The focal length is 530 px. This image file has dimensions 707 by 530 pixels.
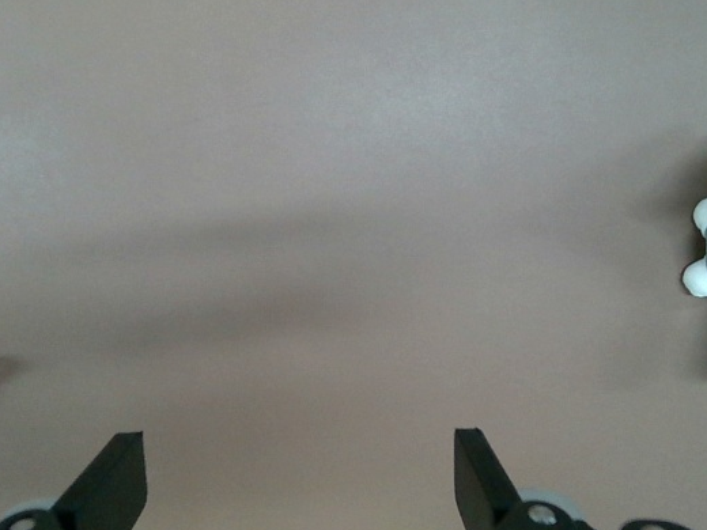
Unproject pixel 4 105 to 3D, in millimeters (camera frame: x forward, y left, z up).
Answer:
(565, 391, 179)

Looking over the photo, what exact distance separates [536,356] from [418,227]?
0.21 meters

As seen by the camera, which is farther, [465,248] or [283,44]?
[465,248]

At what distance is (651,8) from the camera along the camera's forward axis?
544 millimetres

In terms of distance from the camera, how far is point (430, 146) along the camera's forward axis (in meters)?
0.57

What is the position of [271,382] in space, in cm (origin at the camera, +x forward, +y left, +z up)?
(63.4, 9.9, -14.1)

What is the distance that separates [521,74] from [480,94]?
47 mm

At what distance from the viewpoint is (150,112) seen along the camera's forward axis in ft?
1.86

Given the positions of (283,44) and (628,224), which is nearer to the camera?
(283,44)

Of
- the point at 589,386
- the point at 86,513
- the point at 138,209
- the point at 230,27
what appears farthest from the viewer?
the point at 589,386

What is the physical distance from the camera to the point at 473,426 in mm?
645

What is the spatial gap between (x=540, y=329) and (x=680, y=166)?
23.4cm

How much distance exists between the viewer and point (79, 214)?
1.939ft

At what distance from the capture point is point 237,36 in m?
0.55

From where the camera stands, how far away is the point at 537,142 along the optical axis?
57.4 centimetres

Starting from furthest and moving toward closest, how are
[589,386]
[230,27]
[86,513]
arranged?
1. [589,386]
2. [230,27]
3. [86,513]

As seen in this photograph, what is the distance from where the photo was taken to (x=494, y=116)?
569 millimetres

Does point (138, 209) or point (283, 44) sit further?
point (138, 209)

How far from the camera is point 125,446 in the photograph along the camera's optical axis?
144 mm

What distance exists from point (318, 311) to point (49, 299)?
32.1 cm

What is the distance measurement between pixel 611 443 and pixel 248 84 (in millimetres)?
598

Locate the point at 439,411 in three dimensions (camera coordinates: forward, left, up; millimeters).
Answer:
(641, -103, -175)

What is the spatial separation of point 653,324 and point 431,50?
40.0 cm
